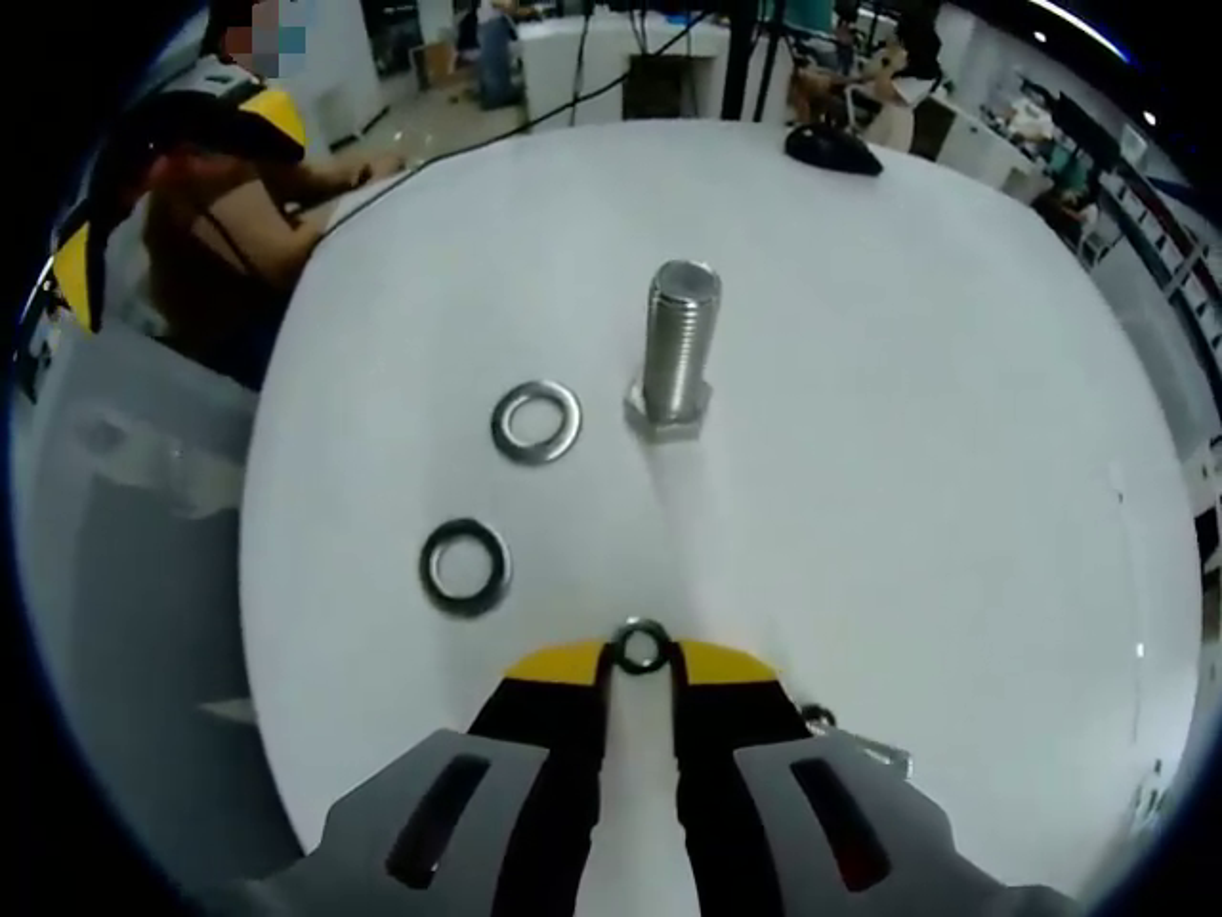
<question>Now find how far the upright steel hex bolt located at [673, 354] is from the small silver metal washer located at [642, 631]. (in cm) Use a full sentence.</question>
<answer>The straight-line distance between the small silver metal washer located at [642, 631] and the upright steel hex bolt located at [673, 354] is 8.7 cm.</answer>
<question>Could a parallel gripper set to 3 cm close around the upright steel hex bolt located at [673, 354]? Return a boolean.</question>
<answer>true</answer>
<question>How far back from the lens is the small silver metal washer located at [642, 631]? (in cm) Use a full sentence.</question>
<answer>Along the camera's viewing axis, the small silver metal washer located at [642, 631] is 12.5 cm out.</answer>
